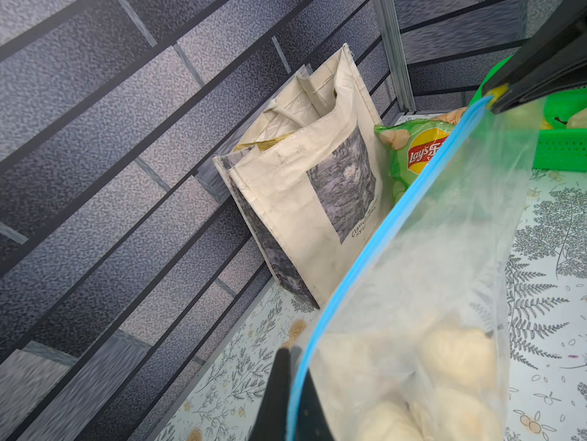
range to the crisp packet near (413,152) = 18.2 inches.
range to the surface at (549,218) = 15.7 inches.
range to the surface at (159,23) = 15.3 inches.
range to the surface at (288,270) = 19.0 inches.
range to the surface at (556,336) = 12.3 inches.
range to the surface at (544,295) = 13.5 inches.
